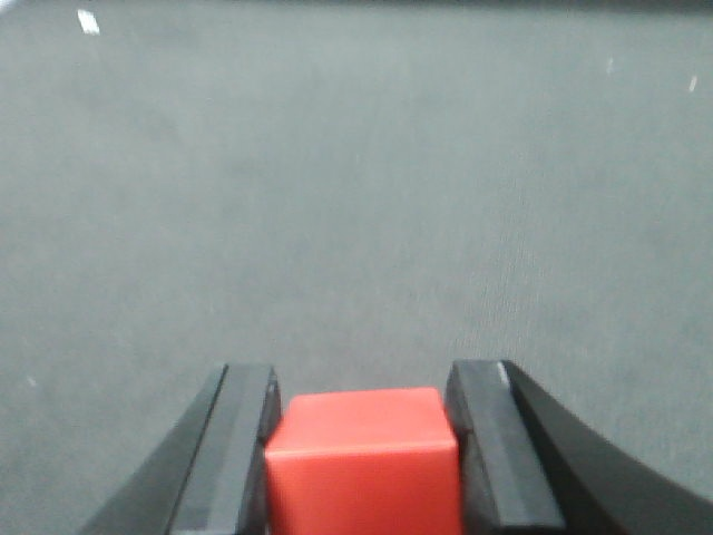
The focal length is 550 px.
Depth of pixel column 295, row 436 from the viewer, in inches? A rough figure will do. About 4 in
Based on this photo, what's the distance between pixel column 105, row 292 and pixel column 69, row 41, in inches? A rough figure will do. About 23 in
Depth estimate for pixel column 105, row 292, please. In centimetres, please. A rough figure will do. About 49 cm
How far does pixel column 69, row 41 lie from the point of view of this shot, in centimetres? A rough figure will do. About 89 cm
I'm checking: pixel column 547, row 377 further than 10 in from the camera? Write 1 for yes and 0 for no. 1
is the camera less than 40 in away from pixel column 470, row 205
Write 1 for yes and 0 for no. 1
